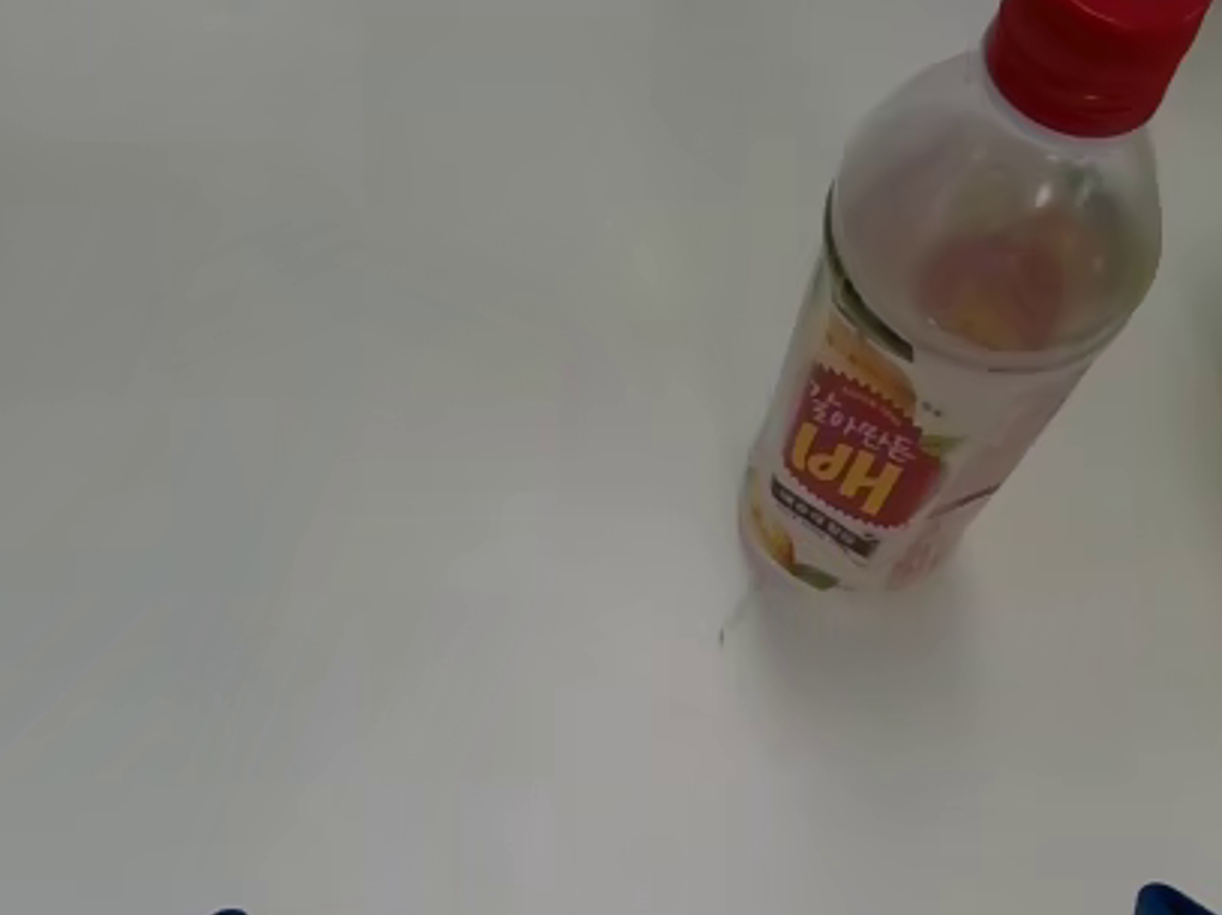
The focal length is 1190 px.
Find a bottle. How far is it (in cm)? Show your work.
Pixel: (941, 325)
Edge pixels: (828, 203), (1142, 296)
Apparent size = √((1142 - 828)² + (296 - 203)²) = 327 px
Real size ≈ 6.3 cm
Distance from the camera = focal length · real size / apparent size = 1190 · 6.3 / 327 = 22.9 cm
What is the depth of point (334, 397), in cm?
36.0
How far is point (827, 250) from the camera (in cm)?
24.0
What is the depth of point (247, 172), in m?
0.387
